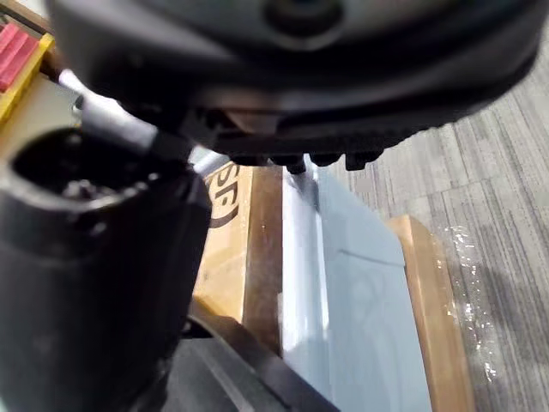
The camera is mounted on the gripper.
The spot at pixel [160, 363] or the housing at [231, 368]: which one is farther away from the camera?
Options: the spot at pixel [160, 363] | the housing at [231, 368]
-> the housing at [231, 368]
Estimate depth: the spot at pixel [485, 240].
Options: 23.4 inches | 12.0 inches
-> 23.4 inches
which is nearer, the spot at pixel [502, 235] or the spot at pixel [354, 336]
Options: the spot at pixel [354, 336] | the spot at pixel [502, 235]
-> the spot at pixel [354, 336]
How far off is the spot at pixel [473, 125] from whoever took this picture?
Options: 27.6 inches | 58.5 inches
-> 27.6 inches
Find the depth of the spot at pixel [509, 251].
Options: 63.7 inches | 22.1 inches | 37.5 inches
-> 22.1 inches
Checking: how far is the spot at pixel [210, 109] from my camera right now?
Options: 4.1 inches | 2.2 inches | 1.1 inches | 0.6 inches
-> 2.2 inches
